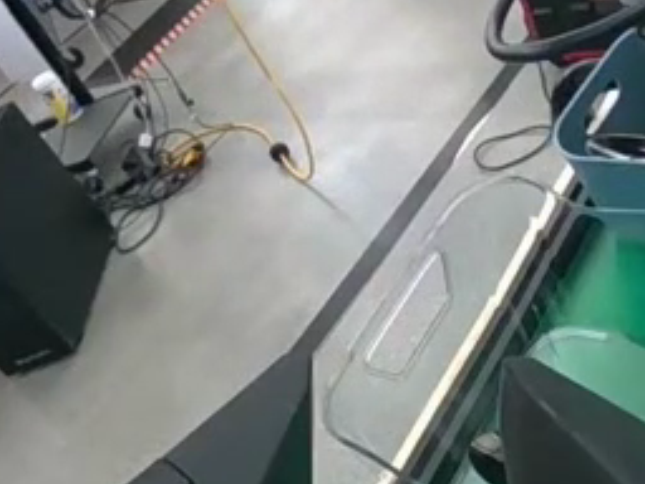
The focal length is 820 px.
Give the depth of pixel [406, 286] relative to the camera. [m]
0.396 metres
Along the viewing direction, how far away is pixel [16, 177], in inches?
95.9 inches
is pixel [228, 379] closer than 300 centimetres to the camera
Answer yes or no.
yes
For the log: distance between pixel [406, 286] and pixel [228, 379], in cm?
164.8 centimetres
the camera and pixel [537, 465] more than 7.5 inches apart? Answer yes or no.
no
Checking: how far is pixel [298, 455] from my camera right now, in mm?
82 millimetres
